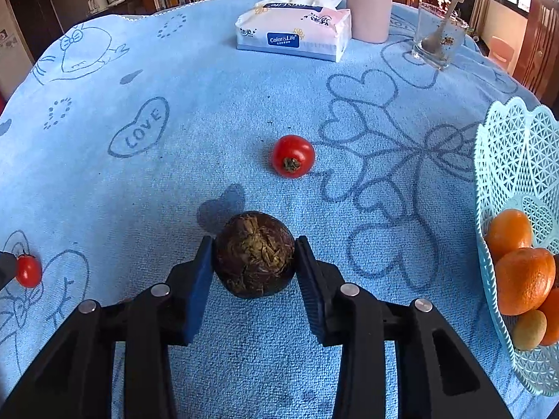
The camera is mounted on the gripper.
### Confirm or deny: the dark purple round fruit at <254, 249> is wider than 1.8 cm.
Yes

